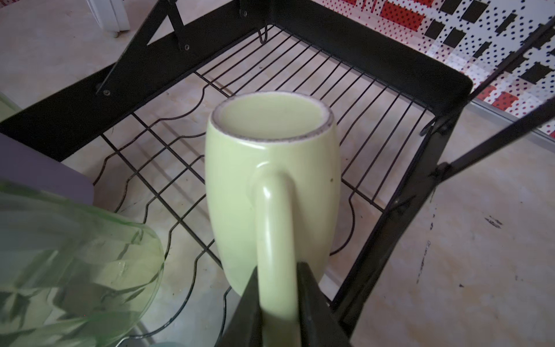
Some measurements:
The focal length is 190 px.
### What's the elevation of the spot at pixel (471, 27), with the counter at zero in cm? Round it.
Around 5 cm.

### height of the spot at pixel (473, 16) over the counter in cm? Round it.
Around 6 cm.

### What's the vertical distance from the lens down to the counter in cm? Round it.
Around 20 cm.

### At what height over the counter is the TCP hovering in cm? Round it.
Around 9 cm.

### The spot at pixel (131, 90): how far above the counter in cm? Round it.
Around 5 cm.

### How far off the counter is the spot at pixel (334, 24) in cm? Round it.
Around 6 cm.

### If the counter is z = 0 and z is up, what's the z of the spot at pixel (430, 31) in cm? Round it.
Around 3 cm.

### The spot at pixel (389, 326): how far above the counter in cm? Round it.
Around 0 cm.

